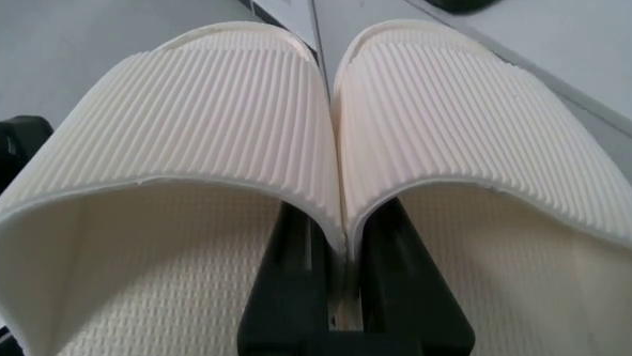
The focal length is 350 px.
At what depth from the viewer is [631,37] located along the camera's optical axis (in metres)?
0.272

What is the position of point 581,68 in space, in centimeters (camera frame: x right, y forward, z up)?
(20.2, 26.6, 8.3)

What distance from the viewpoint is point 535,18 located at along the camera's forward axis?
288mm

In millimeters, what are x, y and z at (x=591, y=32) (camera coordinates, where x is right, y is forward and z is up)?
(219, 277, 116)

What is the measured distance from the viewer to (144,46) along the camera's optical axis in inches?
58.16

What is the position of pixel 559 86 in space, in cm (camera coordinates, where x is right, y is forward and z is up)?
(18.9, 27.0, 7.1)

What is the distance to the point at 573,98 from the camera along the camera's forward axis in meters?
0.268

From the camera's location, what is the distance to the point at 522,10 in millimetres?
293

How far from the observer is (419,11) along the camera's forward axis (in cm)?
33.0

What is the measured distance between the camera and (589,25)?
28.1 cm

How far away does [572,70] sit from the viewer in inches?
10.50

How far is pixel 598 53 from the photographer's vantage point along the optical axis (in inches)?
10.61
